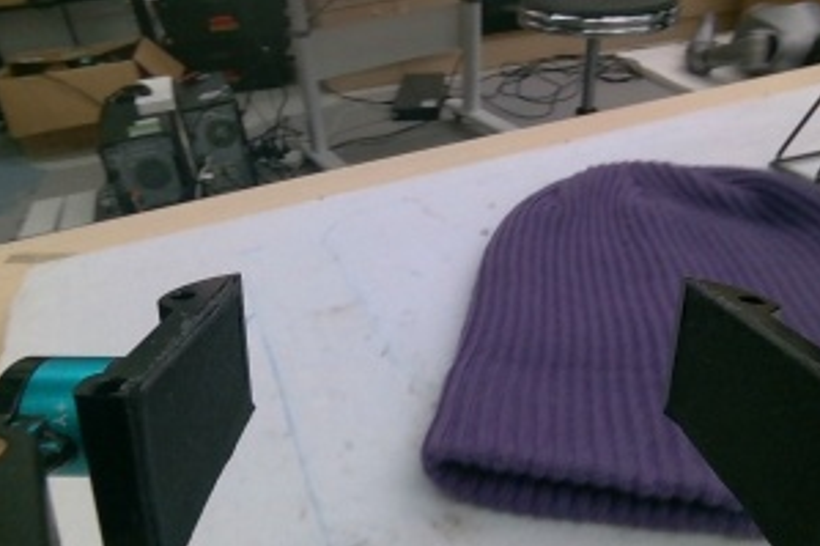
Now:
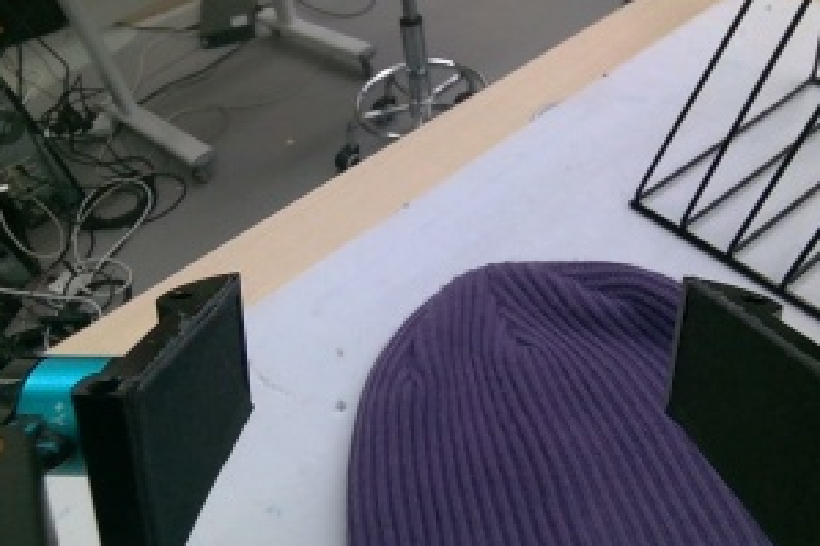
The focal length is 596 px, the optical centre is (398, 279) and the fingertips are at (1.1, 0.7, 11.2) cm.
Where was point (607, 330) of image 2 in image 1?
[732, 213]
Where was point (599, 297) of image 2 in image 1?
[730, 188]
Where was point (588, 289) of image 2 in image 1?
[720, 182]
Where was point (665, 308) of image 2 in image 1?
[788, 199]
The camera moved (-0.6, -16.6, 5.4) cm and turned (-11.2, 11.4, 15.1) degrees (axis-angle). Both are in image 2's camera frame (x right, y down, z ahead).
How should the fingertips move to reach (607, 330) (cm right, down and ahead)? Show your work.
In image 1: (732, 213)
Lens distortion: small
Without the rotation = (732, 213) rotated by (11.2, -11.4, -15.1) degrees = (562, 34)
Shift in y = 34 − 330 = -296 px
Pixels from centre = 34 − 279 = -245 px
Depth = (focal length × move down − pixels from centre × move ahead) ÷ shift = (596 × (-16.6) − (-245) × 5.4) ÷ (-296) = (-9893.6 − (-1323)) ÷ (-296) = -8570.6 ÷ (-296) = 29.0 cm
Right of the camera = (x − centre x) × depth ÷ focal length = (607 − 398) × 29.0 ÷ 596 = 10.2 cm
Down from the camera = (y − centre y) × depth ÷ focal length = (330 − 279) × 29.0 ÷ 596 = 2.5 cm
From the fingertips = (right, down, depth) − fingertips = (10.2, 2.5, 29.0) − (1.1, 0.7, 11.2) = (9.1, 1.8, 17.8) cm
If I closed now, would that point be between the fingertips? no
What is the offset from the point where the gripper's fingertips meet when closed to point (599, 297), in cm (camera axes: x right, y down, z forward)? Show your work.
In image 1: (730, 188)
Lens distortion: small
Without the rotation = (730, 188) rotated by (11.2, -11.4, -15.1) degrees = (556, 9)
Shift in y = 9 − 297 = -288 px
Pixels from centre = 9 − 279 = -270 px
Depth = (focal length × move down − pixels from centre × move ahead) ÷ shift = (596 × (-16.6) − (-270) × 5.4) ÷ (-288) = (-9893.6 − (-1458)) ÷ (-288) = -8435.6 ÷ (-288) = 29.3 cm
Right of the camera = (x − centre x) × depth ÷ focal length = (599 − 398) × 29.3 ÷ 596 = 9.9 cm
Down from the camera = (y − centre y) × depth ÷ focal length = (297 − 279) × 29.3 ÷ 596 = 0.9 cm
From the fingertips = (right, down, depth) − fingertips = (9.9, 0.9, 29.3) − (1.1, 0.7, 11.2) = (8.8, 0.2, 18.1) cm
If I closed now, would that point be between the fingertips? no
